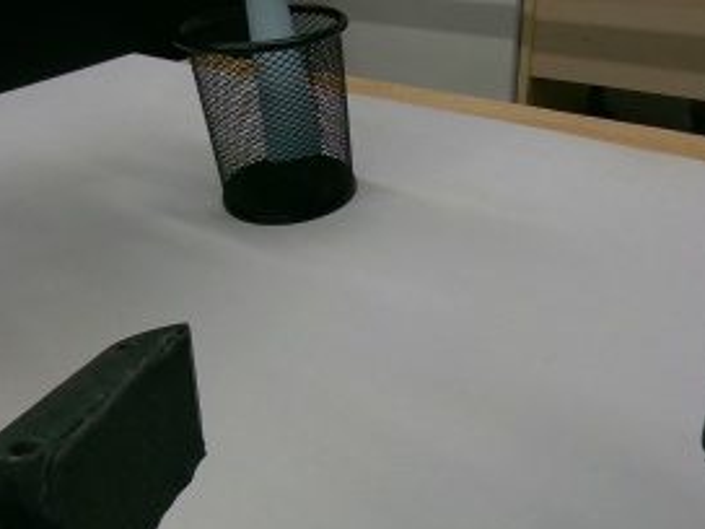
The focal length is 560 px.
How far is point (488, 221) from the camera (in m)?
0.318
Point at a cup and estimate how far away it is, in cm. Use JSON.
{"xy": [276, 128], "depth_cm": 29.4}
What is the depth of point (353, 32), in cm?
163.4
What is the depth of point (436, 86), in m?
1.582
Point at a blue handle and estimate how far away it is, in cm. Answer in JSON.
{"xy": [276, 50], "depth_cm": 26.8}
